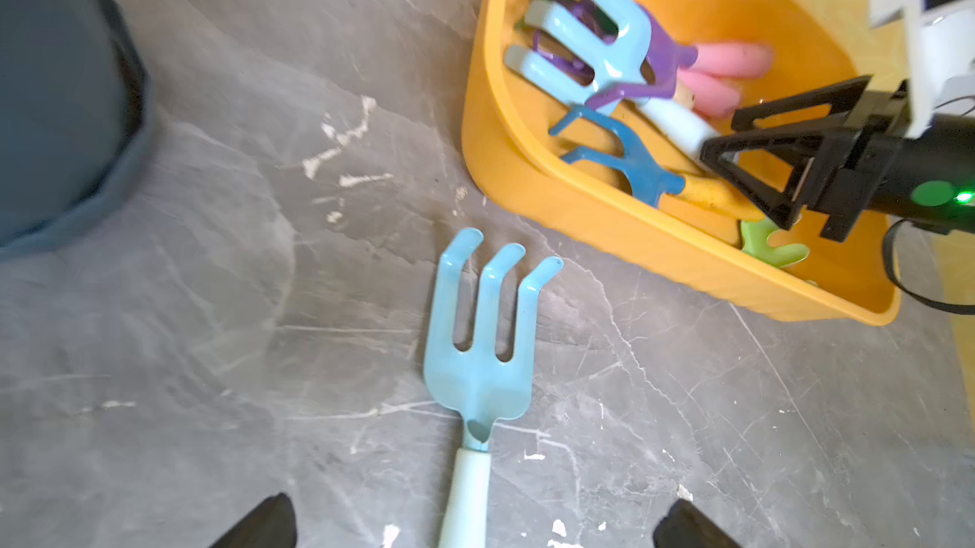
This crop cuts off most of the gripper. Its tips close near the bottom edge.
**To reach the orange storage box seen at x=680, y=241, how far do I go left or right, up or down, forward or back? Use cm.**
Right: 11.2 cm, up: 2.4 cm and forward: 13.2 cm.

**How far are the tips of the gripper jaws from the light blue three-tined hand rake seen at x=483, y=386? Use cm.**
Roughly 10.8 cm.

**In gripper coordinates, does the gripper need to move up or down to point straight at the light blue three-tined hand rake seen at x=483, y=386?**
Down.

